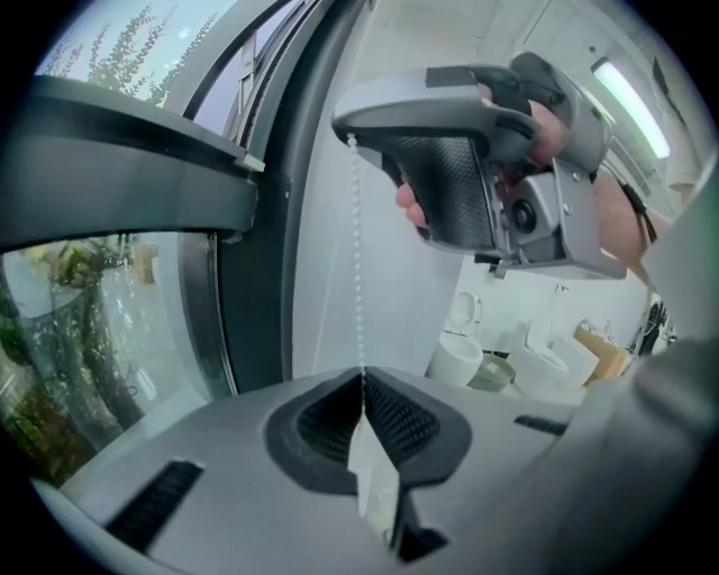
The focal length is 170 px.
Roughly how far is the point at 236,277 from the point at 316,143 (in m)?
0.23

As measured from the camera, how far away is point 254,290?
22.2cm

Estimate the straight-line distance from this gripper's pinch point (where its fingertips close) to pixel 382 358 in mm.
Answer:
160

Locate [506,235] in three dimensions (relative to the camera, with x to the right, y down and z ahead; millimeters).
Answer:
(95, -33, 89)

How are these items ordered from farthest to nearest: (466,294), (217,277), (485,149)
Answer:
(466,294) → (217,277) → (485,149)

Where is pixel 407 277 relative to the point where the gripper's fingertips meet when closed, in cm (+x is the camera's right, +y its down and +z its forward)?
(5.3, -6.3, 10.7)

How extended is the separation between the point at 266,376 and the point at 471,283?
1.90m

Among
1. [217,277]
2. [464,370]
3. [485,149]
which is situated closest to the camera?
[485,149]

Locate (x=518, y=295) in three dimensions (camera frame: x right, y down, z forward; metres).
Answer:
(1.831, 0.122, 1.549)

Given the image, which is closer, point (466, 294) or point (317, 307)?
point (317, 307)

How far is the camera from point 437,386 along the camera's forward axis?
75 mm

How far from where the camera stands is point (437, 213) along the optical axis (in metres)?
0.10

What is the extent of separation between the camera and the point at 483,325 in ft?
5.54

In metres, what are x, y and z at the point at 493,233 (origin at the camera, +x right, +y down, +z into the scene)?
(0.083, -0.033, 0.088)

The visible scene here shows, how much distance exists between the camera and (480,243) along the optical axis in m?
0.09

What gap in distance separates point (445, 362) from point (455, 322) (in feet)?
1.36

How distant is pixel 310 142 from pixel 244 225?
14.3 cm

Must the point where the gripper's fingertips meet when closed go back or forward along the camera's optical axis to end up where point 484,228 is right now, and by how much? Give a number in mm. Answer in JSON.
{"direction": "back", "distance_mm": 21}

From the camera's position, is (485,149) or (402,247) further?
(402,247)

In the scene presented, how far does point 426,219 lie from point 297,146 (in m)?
0.19

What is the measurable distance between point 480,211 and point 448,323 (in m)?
1.59

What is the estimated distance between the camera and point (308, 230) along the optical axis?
0.743 feet

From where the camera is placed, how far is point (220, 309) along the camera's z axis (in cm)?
24.5

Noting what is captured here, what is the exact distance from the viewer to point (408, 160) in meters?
0.09

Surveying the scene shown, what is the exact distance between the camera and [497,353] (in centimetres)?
175.3

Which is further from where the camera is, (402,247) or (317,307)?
(317,307)

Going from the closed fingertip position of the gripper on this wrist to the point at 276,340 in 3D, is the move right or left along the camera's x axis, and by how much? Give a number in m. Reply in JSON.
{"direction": "left", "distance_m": 0.135}
